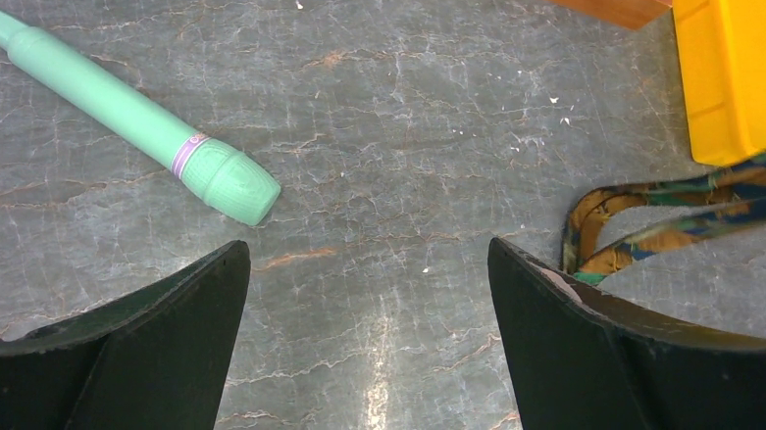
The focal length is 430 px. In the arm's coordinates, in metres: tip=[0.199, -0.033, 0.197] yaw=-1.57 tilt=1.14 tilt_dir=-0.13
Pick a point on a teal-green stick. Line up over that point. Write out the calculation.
Teal-green stick: pixel (217, 170)
Where the gripper would land: (303, 276)
Offset right in the image ≈ -0.065 m
Offset up in the image ≈ 0.067 m
Image right, in the arm's axes = (cos(yaw), sin(yaw)) = (cos(-1.57), sin(-1.57)) = (0.001, -1.000)
Image up, in the arm's axes = (-sin(yaw), cos(yaw)) = (1.000, 0.001)
Move = offset right * image right + offset up * image up = -0.065 * (0.001, -1.000) + 0.067 * (1.000, 0.001) = (0.067, 0.065) m
New position = tip + move = (0.199, -0.033) + (0.067, 0.065) = (0.266, 0.032) m
Distance to move = sqrt(0.067^2 + 0.065^2) = 0.093 m
Lined up before the move (within 0.02 m)? 0.093 >= 0.02, so no
